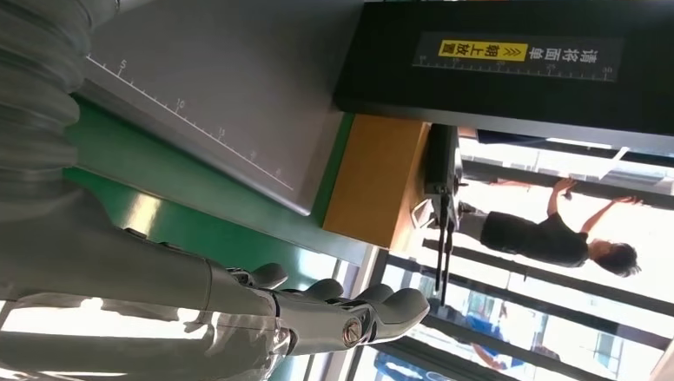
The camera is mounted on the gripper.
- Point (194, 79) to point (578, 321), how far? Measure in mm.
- 2687 mm
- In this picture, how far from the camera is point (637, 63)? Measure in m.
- 0.36 m
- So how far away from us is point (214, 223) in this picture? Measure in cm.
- 39 cm
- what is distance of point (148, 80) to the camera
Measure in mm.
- 250 mm
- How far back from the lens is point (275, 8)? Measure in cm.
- 35 cm
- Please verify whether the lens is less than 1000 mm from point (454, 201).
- yes
